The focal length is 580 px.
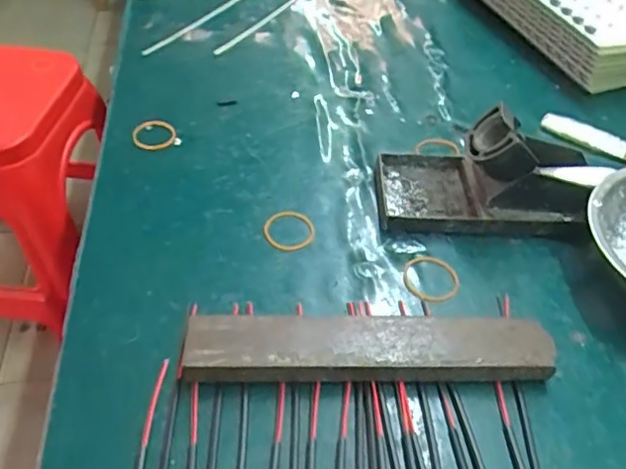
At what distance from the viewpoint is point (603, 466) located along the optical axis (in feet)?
0.962

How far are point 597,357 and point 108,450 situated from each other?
10.83 inches

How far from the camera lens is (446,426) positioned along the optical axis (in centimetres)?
30.4

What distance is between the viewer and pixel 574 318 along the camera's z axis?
0.357 meters

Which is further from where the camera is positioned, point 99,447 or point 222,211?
point 222,211

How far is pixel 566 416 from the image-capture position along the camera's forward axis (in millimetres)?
313

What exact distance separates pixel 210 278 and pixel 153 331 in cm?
4.9

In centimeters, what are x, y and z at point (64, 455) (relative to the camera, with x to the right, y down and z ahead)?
(-12.2, 10.9, 28.5)

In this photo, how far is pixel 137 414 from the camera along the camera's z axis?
303 mm

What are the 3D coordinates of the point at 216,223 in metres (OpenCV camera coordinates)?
(-0.066, -0.008, 0.400)

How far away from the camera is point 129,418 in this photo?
11.87 inches

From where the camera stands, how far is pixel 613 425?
0.309 meters

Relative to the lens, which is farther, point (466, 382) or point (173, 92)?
point (173, 92)

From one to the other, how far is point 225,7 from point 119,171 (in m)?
0.258

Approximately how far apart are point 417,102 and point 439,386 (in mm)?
280

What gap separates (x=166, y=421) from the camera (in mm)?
300

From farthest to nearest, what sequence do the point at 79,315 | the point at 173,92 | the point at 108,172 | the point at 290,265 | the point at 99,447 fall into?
the point at 173,92
the point at 108,172
the point at 290,265
the point at 79,315
the point at 99,447

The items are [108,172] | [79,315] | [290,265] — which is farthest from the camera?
[108,172]

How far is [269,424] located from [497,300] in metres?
0.161

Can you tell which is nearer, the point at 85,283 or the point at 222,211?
the point at 85,283

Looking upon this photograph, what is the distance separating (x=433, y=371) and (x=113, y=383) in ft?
0.568

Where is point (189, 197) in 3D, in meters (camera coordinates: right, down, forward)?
(-0.087, -0.026, 0.414)

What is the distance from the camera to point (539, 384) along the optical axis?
0.326 metres
